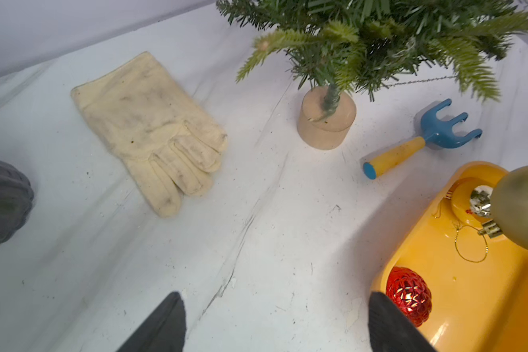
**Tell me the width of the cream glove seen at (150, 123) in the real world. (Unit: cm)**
12.8 cm

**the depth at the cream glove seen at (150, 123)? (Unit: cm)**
39.0 cm

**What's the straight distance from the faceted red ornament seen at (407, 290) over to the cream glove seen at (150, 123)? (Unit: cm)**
38.3 cm

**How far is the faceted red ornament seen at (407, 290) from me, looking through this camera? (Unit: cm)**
27.8 cm

